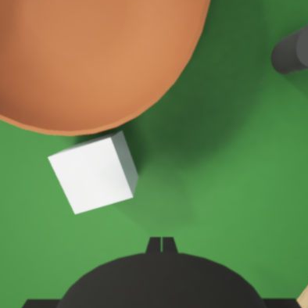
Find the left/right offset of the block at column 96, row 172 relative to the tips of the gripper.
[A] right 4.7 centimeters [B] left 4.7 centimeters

B

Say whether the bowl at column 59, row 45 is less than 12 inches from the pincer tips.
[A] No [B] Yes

B

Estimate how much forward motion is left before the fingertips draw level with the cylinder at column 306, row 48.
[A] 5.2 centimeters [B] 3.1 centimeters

A

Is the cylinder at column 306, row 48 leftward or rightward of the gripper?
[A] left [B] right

B

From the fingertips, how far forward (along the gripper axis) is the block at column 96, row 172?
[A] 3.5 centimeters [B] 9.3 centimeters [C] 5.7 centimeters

A

